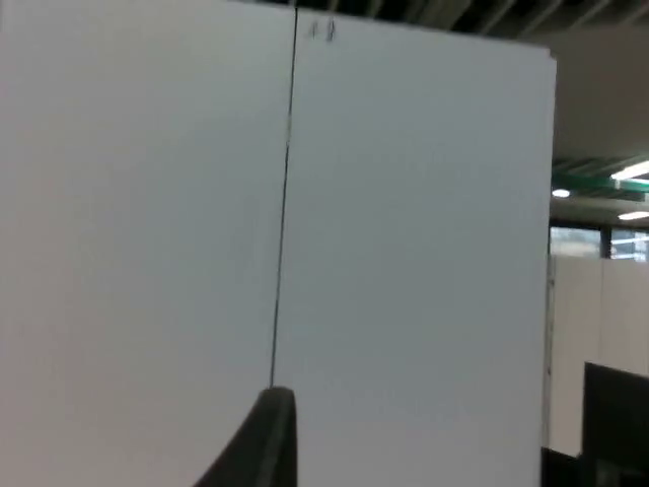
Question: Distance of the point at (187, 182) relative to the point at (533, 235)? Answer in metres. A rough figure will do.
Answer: approximately 0.43 m

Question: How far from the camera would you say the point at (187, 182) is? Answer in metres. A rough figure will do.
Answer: approximately 0.70 m

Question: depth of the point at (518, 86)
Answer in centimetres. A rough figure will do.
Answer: approximately 78 cm

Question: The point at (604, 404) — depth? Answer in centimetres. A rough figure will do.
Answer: approximately 160 cm

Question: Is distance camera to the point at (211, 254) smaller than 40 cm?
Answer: no

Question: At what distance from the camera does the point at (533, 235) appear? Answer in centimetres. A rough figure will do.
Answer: approximately 79 cm

